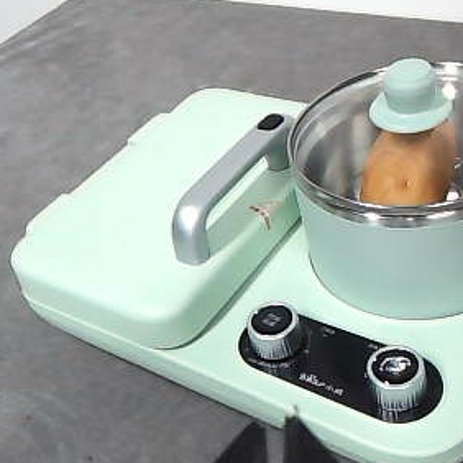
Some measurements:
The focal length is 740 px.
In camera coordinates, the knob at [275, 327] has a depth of 46 cm.
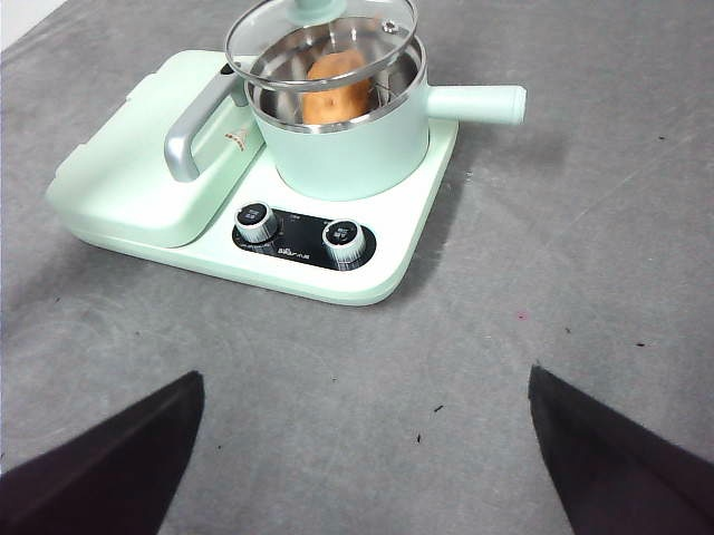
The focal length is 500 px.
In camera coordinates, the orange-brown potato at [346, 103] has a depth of 42 cm.
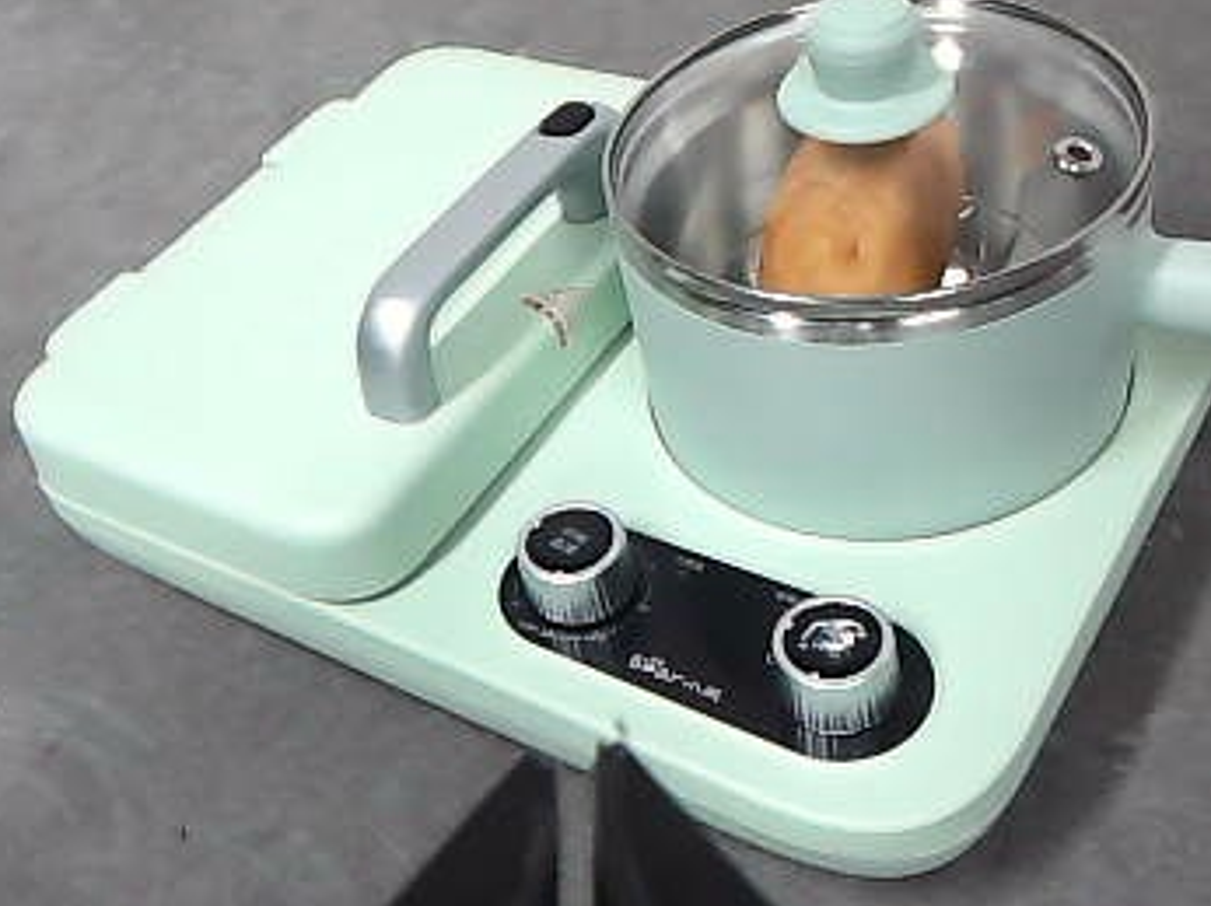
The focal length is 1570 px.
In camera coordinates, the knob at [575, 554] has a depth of 46 cm.
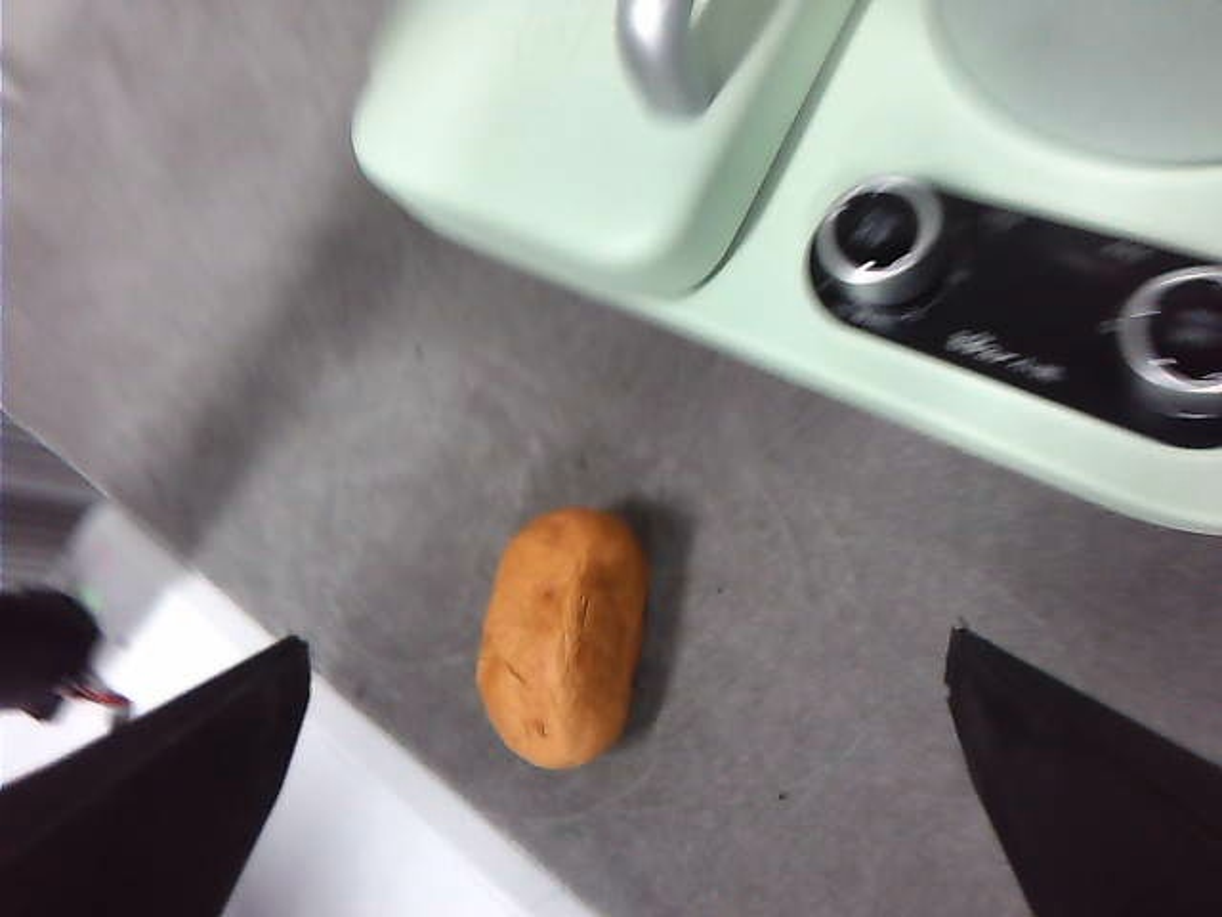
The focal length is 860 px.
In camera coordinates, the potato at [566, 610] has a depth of 29 cm.
